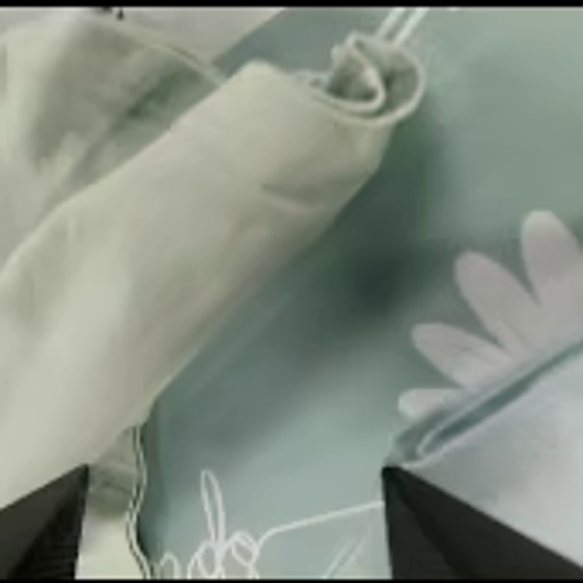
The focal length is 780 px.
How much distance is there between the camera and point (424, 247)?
21.0 centimetres

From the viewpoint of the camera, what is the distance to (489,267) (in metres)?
0.20

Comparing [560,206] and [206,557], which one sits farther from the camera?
[206,557]

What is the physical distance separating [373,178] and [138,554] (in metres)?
0.17

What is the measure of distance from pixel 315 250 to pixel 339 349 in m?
0.03

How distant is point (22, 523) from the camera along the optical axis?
149mm

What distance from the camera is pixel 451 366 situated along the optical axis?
0.22m

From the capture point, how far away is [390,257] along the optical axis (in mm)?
216

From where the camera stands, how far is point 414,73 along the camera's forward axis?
0.641ft

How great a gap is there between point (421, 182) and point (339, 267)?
34 mm

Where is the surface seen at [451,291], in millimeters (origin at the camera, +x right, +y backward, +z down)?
(42, -210, 0)

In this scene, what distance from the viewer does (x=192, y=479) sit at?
0.888ft

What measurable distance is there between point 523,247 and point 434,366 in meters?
0.04

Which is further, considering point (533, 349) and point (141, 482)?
point (141, 482)

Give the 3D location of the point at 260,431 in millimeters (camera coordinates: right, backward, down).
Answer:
(-10, -254, 46)

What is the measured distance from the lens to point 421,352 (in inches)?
8.65

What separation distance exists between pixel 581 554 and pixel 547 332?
0.06 metres

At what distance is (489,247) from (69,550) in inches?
4.94

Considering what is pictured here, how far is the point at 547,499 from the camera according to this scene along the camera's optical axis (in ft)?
0.70

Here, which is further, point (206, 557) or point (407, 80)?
point (206, 557)

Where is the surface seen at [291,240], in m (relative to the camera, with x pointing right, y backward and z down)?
(0.000, -0.220, -0.014)
